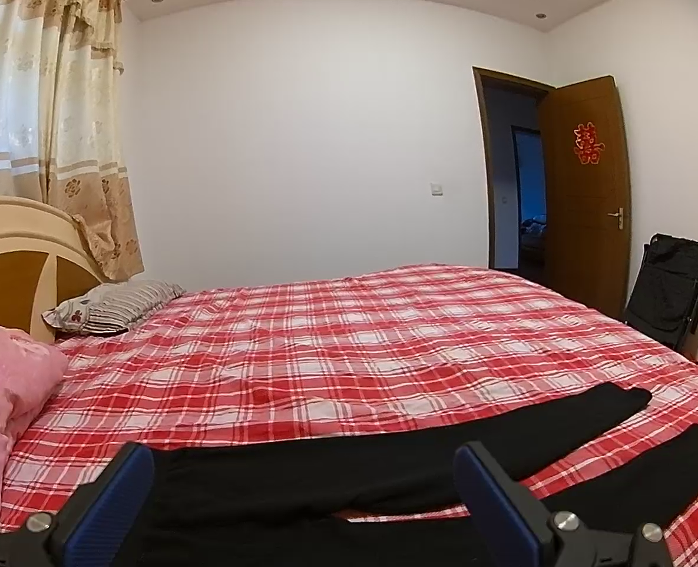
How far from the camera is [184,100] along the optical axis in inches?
82.82

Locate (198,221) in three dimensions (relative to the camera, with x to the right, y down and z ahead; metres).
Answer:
(-0.999, -0.446, 2.280)

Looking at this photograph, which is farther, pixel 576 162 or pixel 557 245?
pixel 557 245

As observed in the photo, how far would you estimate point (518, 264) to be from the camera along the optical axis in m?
4.498

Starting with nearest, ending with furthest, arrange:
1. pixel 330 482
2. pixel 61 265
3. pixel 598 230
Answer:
pixel 330 482, pixel 61 265, pixel 598 230

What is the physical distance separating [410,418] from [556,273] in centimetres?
305.2

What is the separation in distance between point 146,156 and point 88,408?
7.005 feet

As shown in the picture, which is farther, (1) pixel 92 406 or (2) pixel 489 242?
(2) pixel 489 242

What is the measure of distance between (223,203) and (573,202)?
2.796 metres

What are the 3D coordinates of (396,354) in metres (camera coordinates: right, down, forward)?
(0.110, 0.161, 0.812)

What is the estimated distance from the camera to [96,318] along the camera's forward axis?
100.0 centimetres

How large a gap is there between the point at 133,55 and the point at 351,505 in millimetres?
2995

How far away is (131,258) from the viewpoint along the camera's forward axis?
5.475 feet

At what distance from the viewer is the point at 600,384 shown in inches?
22.67

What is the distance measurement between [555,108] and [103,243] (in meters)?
3.474

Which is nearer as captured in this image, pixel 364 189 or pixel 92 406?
pixel 92 406

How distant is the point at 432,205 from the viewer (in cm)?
259.3

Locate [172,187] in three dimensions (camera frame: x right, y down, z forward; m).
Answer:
(-1.172, -0.698, 2.200)

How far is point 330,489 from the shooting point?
0.374 meters

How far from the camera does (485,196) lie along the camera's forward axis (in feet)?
8.722

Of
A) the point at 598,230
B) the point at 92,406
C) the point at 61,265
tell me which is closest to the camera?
the point at 92,406

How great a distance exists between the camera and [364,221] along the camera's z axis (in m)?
2.503

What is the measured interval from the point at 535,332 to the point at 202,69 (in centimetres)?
254.5
